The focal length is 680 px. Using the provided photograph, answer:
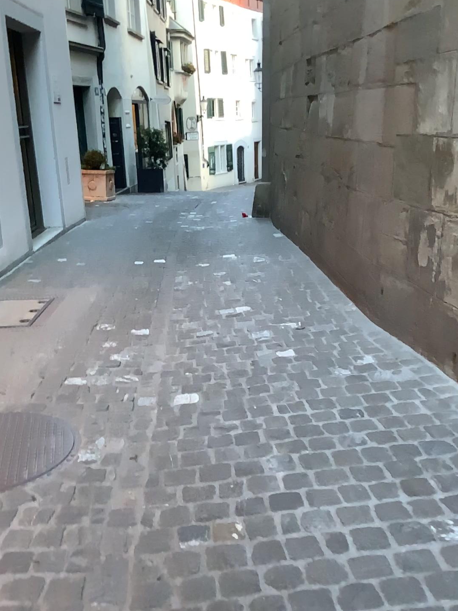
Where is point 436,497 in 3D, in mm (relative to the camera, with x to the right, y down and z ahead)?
(639, 593, 2104)

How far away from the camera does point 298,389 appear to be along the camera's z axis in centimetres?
301

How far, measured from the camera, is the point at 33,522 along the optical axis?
83.3 inches

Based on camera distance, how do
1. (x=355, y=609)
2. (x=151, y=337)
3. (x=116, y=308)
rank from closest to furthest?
1. (x=355, y=609)
2. (x=151, y=337)
3. (x=116, y=308)

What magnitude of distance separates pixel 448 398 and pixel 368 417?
370 mm

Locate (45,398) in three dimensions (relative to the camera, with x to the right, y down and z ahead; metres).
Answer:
(-0.83, 0.42, 3.08)

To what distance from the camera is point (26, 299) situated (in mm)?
4659

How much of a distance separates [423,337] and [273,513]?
59.2 inches

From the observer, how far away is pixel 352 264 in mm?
4377

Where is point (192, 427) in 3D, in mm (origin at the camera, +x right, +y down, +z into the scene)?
(-144, 488, 2737)

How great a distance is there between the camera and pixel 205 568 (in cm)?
188

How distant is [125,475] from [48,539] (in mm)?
417

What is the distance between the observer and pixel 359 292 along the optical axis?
425 cm

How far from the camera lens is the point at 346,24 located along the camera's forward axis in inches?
174

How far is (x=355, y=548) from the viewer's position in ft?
6.22

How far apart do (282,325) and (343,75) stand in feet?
5.84

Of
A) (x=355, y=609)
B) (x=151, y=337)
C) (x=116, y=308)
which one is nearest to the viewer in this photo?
(x=355, y=609)

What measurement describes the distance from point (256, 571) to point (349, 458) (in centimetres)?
66

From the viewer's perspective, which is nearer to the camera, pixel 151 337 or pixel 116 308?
pixel 151 337

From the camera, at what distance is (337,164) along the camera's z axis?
4756 millimetres

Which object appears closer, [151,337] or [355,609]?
[355,609]

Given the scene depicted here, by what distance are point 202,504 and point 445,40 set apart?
2.17 metres
